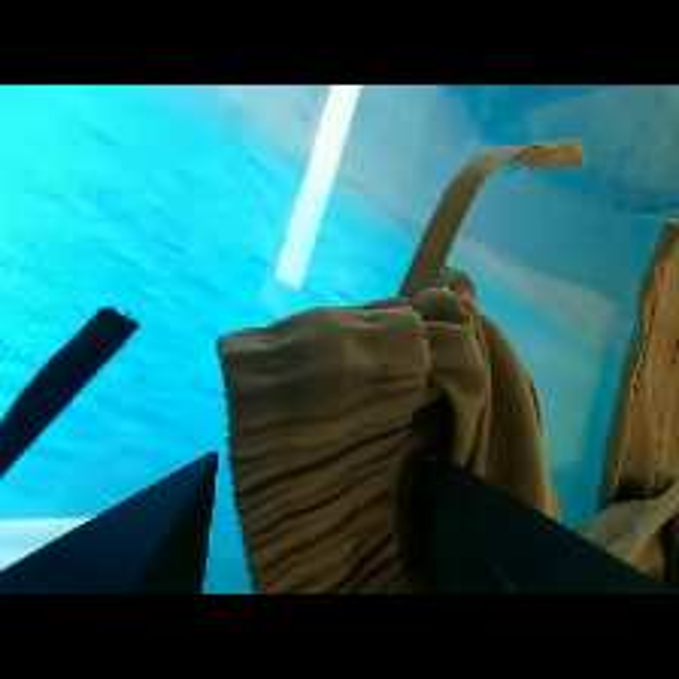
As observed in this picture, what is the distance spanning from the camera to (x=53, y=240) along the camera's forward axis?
0.157 meters

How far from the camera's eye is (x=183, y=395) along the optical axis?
19.2cm

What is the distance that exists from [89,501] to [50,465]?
0.051ft

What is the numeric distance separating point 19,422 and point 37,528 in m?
0.027

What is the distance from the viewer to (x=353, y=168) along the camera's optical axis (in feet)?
0.724

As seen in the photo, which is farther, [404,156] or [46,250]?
[404,156]

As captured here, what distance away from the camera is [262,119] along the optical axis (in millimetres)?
191

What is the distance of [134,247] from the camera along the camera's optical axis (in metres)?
0.172

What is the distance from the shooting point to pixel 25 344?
15.7cm

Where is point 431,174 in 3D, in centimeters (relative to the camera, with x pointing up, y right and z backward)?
(6.1, 4.0, -25.1)

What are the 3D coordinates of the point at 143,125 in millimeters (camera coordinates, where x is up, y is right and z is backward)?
(52, -40, -167)

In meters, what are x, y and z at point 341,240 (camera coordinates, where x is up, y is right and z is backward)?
(0.034, 0.008, -0.224)

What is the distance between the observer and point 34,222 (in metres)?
0.153

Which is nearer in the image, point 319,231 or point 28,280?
point 28,280

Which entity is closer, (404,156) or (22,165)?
(22,165)

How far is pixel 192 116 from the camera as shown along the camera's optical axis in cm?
17.5

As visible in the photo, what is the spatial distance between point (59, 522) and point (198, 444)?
4.2cm

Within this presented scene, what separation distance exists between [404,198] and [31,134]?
12.8 centimetres

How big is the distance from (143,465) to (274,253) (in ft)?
0.222

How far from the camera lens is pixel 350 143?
217 millimetres

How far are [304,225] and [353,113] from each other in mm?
37
